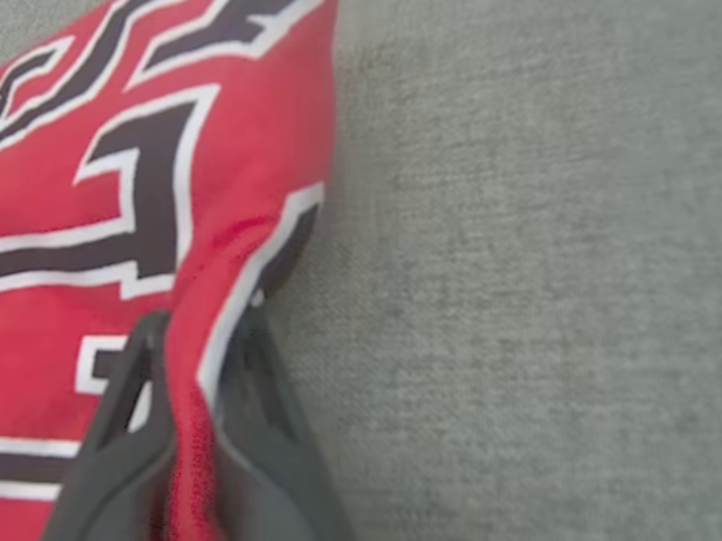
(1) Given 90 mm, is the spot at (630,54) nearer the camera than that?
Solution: No.
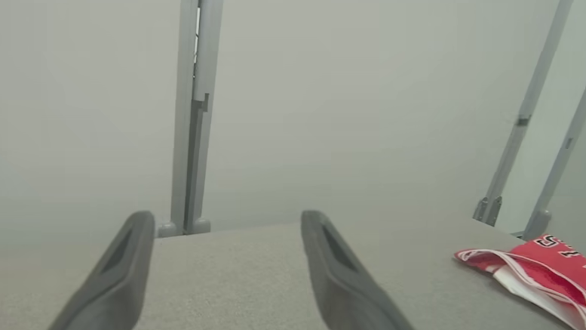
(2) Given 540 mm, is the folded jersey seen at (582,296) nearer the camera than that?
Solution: Yes.
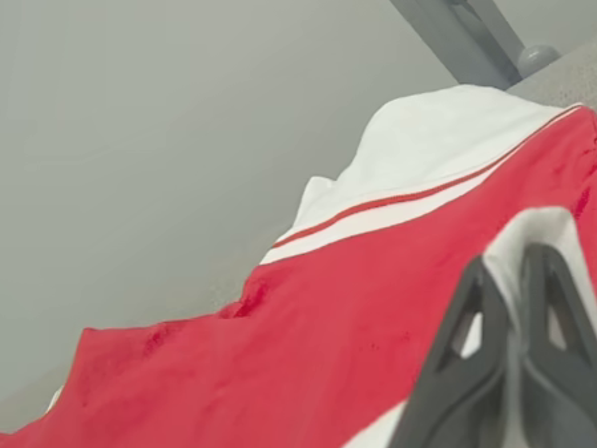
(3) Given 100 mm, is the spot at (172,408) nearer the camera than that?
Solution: No.
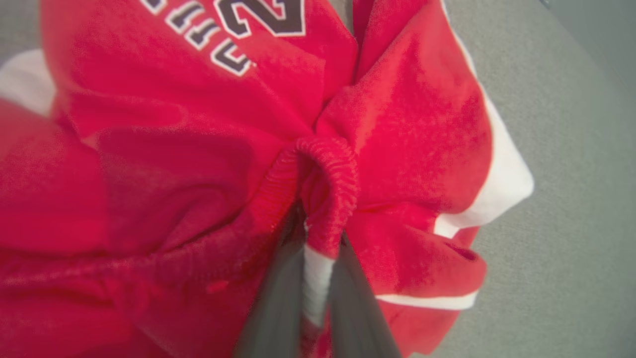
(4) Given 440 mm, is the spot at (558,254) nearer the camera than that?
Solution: Yes.
